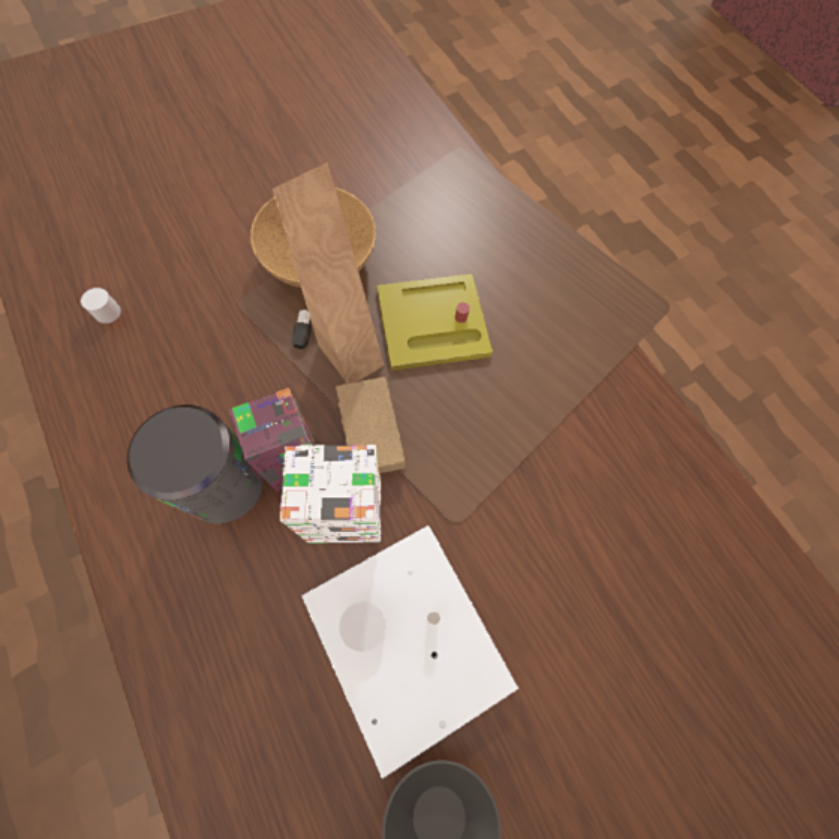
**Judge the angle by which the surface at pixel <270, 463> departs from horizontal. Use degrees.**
90

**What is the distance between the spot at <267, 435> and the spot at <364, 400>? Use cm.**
12

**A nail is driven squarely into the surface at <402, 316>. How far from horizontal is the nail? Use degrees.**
90

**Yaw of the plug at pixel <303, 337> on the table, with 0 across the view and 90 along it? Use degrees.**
85

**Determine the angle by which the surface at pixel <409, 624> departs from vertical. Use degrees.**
90

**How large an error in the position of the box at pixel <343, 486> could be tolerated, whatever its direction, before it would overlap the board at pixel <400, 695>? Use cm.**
1

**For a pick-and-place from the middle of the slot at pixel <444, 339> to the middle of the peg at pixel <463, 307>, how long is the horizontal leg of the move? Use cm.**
3

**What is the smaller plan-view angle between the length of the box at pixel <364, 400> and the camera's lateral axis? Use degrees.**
77

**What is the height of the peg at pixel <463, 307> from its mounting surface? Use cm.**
2

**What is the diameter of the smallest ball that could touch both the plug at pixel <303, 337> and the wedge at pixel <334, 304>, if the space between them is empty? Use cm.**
1

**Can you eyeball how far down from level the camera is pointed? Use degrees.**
69

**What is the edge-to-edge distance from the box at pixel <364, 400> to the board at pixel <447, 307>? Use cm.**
2

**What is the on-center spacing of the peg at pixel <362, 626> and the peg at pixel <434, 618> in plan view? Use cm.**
6

